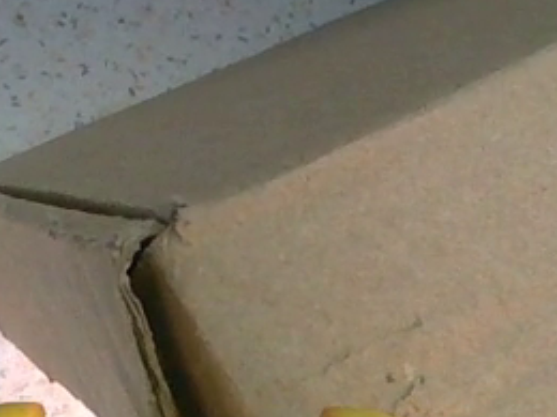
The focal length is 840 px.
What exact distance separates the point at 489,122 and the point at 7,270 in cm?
11.3

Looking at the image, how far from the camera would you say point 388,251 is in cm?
11.3

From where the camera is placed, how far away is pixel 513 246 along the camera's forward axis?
0.122m

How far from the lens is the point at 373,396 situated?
106mm

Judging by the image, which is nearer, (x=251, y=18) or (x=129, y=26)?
(x=129, y=26)

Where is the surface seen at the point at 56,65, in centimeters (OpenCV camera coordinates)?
(-6.8, -4.4, 25.0)

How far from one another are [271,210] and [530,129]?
0.144ft

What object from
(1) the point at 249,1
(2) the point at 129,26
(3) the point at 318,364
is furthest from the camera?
(1) the point at 249,1

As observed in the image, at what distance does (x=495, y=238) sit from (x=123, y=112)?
0.154 metres

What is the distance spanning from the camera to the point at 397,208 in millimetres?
115

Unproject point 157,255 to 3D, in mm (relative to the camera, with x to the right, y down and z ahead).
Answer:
(-15, 6, 101)

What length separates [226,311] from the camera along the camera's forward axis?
101mm

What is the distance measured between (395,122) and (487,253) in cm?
2.2

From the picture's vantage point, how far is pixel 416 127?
117 mm

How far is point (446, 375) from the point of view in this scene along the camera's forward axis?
0.366ft

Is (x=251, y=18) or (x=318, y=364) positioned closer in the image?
(x=318, y=364)

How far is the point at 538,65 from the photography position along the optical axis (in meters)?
0.130
